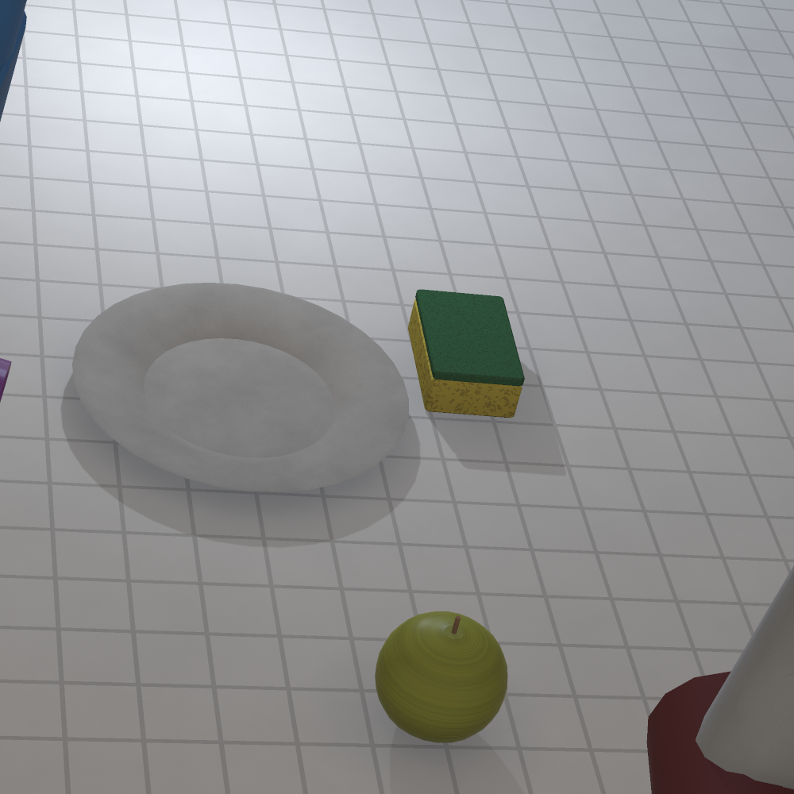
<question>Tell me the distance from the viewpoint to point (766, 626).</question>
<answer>The camera is separated from point (766, 626) by 0.89 metres.</answer>
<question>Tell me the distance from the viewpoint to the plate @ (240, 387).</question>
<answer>The camera is separated from the plate @ (240, 387) by 1.37 metres.</answer>
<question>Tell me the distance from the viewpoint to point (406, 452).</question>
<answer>The camera is separated from point (406, 452) by 1.36 metres.</answer>
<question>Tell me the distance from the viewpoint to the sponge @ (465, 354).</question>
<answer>The camera is separated from the sponge @ (465, 354) by 1.40 metres.</answer>
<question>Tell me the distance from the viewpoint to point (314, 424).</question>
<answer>The camera is separated from point (314, 424) by 1.36 metres.</answer>
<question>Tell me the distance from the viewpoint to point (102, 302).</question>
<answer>The camera is separated from point (102, 302) by 1.42 metres.</answer>
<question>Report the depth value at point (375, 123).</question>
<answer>The camera is separated from point (375, 123) by 1.65 metres.</answer>
